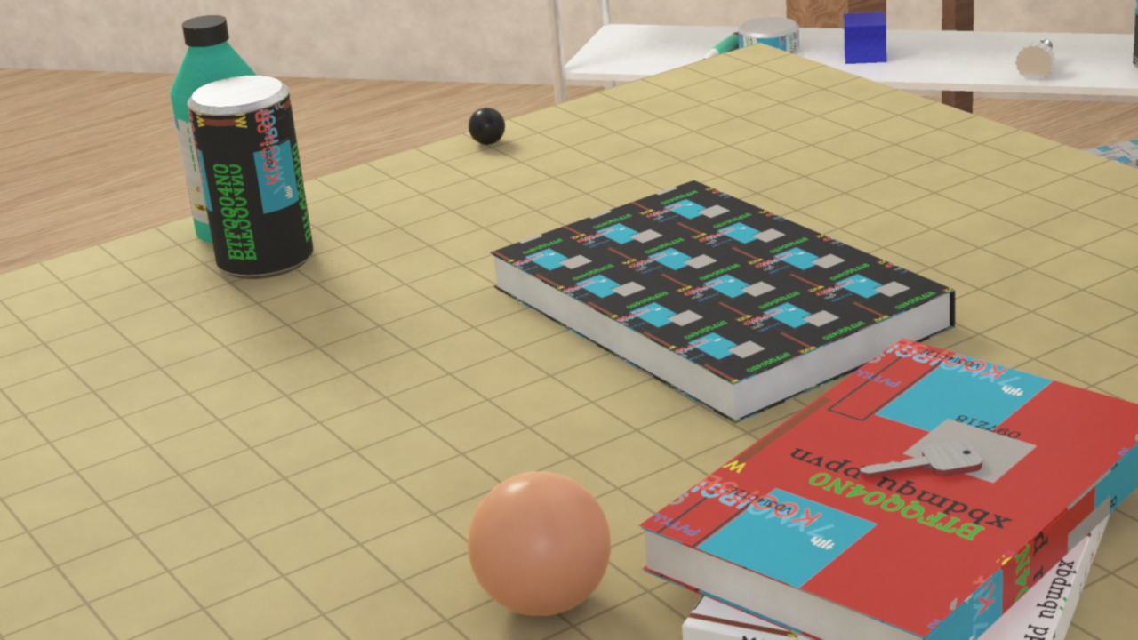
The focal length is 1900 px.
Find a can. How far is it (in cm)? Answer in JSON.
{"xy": [251, 176], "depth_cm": 122.5}
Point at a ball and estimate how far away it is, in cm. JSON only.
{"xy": [539, 543], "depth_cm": 84.7}
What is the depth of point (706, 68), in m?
1.571
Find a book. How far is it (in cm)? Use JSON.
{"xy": [722, 297], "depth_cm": 111.9}
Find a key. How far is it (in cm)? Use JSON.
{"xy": [933, 460], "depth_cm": 88.7}
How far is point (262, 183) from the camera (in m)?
1.229
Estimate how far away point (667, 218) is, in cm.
123.2
